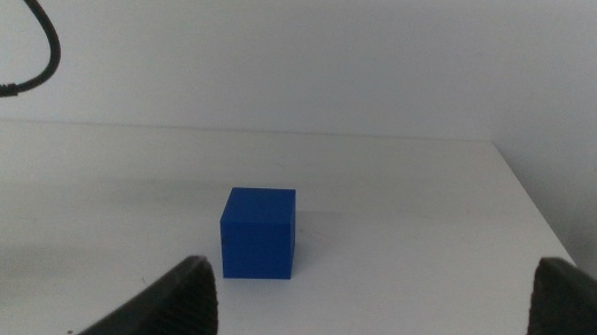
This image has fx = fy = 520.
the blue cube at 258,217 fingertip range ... 267 millimetres
